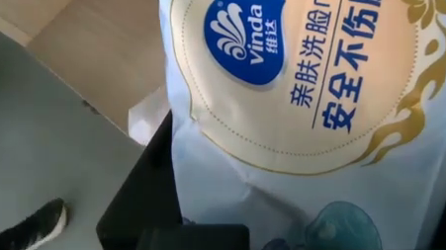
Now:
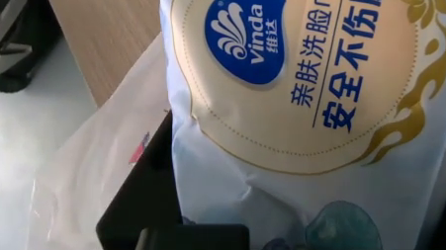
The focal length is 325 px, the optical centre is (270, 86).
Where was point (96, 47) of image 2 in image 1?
[108, 100]
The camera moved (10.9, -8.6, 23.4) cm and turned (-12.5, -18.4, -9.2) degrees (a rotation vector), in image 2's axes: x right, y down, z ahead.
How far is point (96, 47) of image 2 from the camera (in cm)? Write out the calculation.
Match in image 1: (108, 100)
Lens distortion: small
With the camera's turn undone = (108, 100) rotated by (12.5, 18.4, 9.2) degrees = (227, 14)
Parallax in x = 227 − 96 = 131 px
Pixels from centre = 227 − 270 = -43 px
Depth = (focal length × move right − pixels from centre × move ahead) / parallax = (325 × 10.9 − (-43) × 23.4) / 131 = (3542.5 − (-1006.2)) / 131 = 4548.7 / 131 = 34.7 cm
